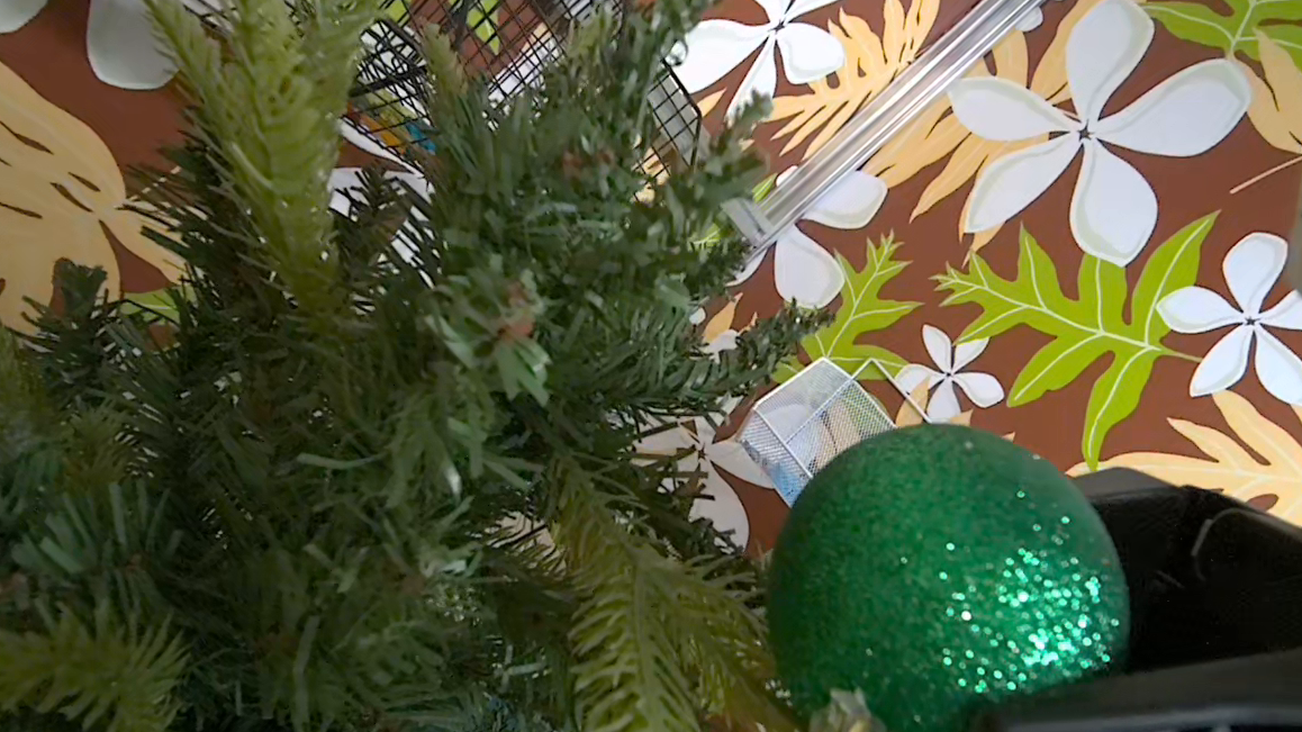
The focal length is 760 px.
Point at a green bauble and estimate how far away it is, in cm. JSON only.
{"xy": [949, 581], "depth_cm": 10.6}
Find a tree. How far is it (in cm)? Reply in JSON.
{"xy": [274, 549], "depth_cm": 14.5}
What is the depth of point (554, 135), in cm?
13.7
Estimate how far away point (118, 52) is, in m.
0.39
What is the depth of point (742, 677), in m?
0.14
